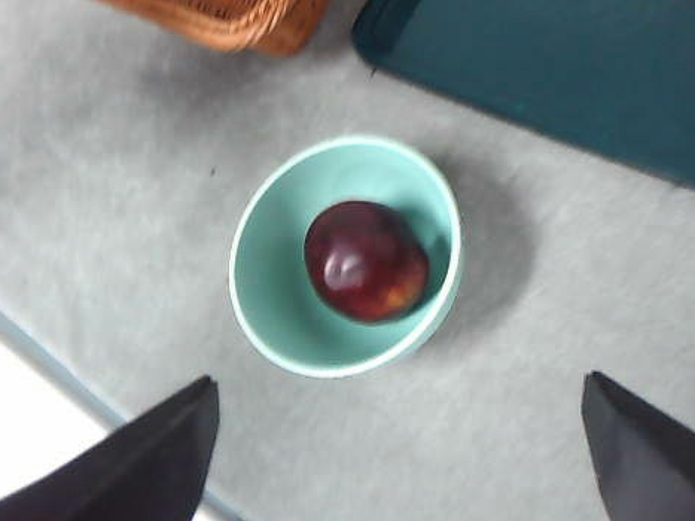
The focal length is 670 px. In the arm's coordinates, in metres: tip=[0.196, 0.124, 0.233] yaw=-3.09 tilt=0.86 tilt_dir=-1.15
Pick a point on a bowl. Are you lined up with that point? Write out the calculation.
Bowl: pixel (265, 270)
Where the gripper would land, going straight down: (579, 479)
Gap right in the image ≈ -0.147 m
Gap up in the image ≈ 0.104 m
Image right, in the arm's axes = (cos(yaw), sin(yaw)) = (cos(-3.09), sin(-3.09)) = (-0.999, -0.052)
Image up, in the arm's axes = (-sin(yaw), cos(yaw)) = (0.052, -0.999)
Move = gap right × image right + gap up × image up = -0.147 × (-0.999, -0.052) + 0.104 × (0.052, -0.999) = (0.152, -0.096) m
Goal = tip + move = (0.196, 0.124) + (0.152, -0.096) = (0.348, 0.028) m
Length of the move = √(0.152² + (-0.096)²) = 0.180 m
Lined up (within 0.02 m)? 0.180 ≥ 0.02, so no
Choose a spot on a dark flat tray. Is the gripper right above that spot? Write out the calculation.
Dark flat tray: pixel (627, 29)
Where the gripper would land, going straight down: (579, 479)
Gap right in the image ≈ 0.050 m
Gap up in the image ≈ 0.226 m
Image right, in the arm's axes = (cos(yaw), sin(yaw)) = (cos(-3.09), sin(-3.09)) = (-0.999, -0.052)
Image up, in the arm's axes = (-sin(yaw), cos(yaw)) = (0.052, -0.999)
Move = gap right × image right + gap up × image up = 0.050 × (-0.999, -0.052) + 0.226 × (0.052, -0.999) = (-0.038, -0.228) m
Goal = tip + move = (0.196, 0.124) + (-0.038, -0.228) = (0.158, -0.104) m
Length of the move = √((-0.038)² + (-0.228)²) = 0.231 m
Lined up (within 0.02 m)? 0.231 ≥ 0.02, so no
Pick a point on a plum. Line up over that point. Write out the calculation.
Plum: pixel (366, 261)
Where the gripper would land, going straight down: (579, 479)
Gap right in the image ≈ -0.079 m
Gap up in the image ≈ 0.093 m
Image right, in the arm's axes = (cos(yaw), sin(yaw)) = (cos(-3.09), sin(-3.09)) = (-0.999, -0.052)
Image up, in the arm's axes = (-sin(yaw), cos(yaw)) = (0.052, -0.999)
Move = gap right × image right + gap up × image up = -0.079 × (-0.999, -0.052) + 0.093 × (0.052, -0.999) = (0.084, -0.089) m
Goal = tip + move = (0.196, 0.124) + (0.084, -0.089) = (0.280, 0.035) m
Length of the move = √(0.084² + (-0.089)²) = 0.122 m
Lined up before the move (within 0.02 m)? 0.122 ≥ 0.02, so no
